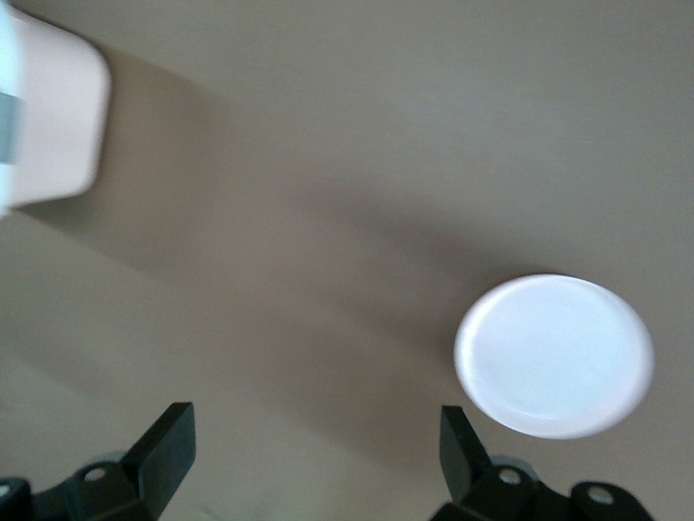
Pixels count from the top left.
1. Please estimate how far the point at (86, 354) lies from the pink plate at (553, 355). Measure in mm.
That's roughly 644 millimetres.
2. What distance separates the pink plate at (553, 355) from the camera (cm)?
45.3 centimetres.
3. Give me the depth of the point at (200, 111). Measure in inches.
I'd say 19.6 inches.
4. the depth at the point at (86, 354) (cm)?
Its depth is about 62.7 centimetres.
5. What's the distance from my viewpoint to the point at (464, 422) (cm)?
Its depth is about 13.2 centimetres.
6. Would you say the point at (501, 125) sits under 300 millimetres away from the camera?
no
